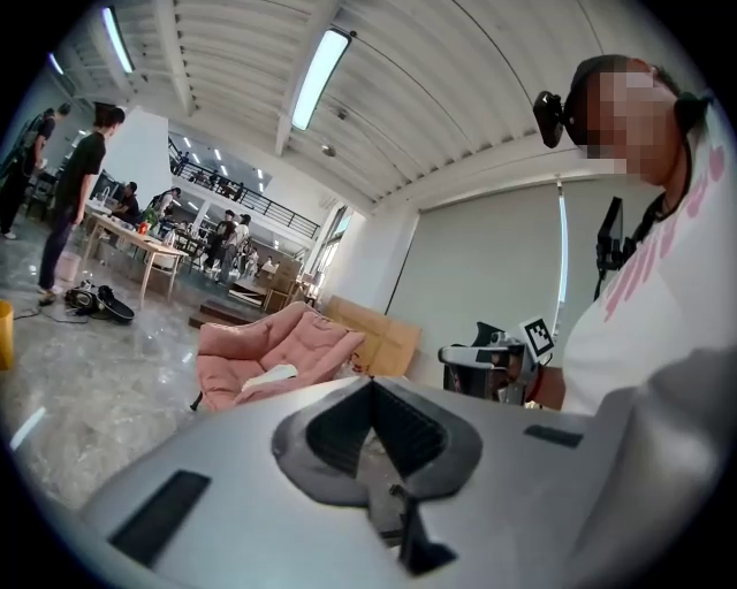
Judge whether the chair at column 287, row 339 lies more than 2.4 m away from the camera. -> Nope
